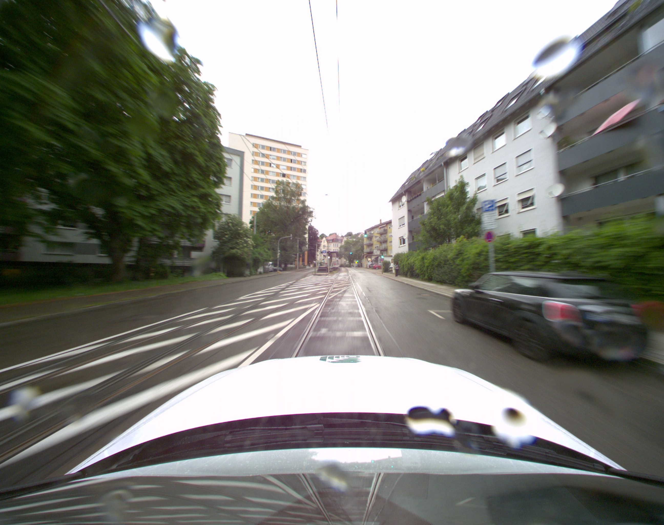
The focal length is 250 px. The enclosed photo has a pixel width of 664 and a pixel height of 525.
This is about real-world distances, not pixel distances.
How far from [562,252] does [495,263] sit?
396cm

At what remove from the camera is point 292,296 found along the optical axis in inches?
452

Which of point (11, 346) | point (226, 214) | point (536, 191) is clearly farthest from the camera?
point (226, 214)

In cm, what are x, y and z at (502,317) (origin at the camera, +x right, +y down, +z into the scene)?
(316, 106, 475)

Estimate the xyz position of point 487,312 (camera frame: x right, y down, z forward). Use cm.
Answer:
(323, 109, 533)

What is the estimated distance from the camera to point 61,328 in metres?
6.27

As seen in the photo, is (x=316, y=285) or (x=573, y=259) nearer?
(x=573, y=259)

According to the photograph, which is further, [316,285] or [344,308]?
[316,285]

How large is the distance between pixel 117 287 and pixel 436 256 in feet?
69.1

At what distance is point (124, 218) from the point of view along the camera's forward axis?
16184mm

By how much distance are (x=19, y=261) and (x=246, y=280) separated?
22551mm

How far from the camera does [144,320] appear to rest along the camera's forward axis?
270 inches

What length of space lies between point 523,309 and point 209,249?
36.8m

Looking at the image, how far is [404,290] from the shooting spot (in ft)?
46.5

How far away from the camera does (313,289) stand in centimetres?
1467

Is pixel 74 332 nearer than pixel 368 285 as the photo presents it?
Yes

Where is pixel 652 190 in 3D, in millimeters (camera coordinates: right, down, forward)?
(14302, -3133, 11237)

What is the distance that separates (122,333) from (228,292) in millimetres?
8285

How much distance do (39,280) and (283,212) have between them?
1403 inches

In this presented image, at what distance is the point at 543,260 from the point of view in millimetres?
8812

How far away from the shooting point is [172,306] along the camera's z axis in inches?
373

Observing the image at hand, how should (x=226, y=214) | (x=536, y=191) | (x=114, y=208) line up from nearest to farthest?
(x=114, y=208)
(x=536, y=191)
(x=226, y=214)

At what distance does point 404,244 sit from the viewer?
35.0m
